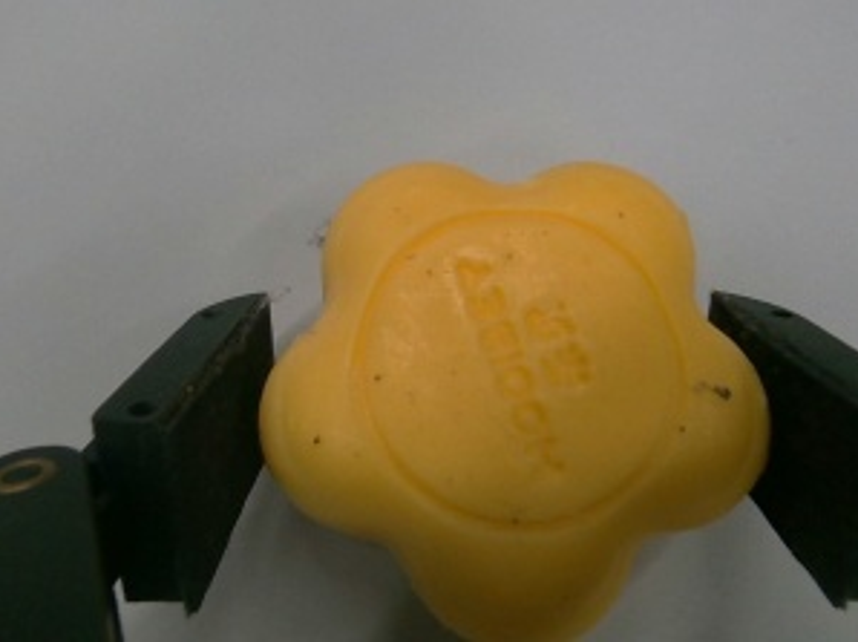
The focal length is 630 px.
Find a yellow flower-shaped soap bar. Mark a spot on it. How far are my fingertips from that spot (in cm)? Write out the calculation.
Where the fingertips would meet: at (476, 338), depth ≈ 11.4 cm
Yellow flower-shaped soap bar: at (513, 404), depth ≈ 7.3 cm
Ahead = object depth - fingertip depth = 7.3 - 11.4 = -4.1 cm
Right of the fingertips ≈ 0.1 cm
Down from the fingertips ≈ 0.5 cm
Straight-line distance = √(ahead² + right² + down²) = √((-4.1)² + 0.1² + 0.5²) = 4.1 cm
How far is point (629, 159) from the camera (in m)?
0.121
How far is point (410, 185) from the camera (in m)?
0.085
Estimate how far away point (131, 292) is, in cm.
11.3
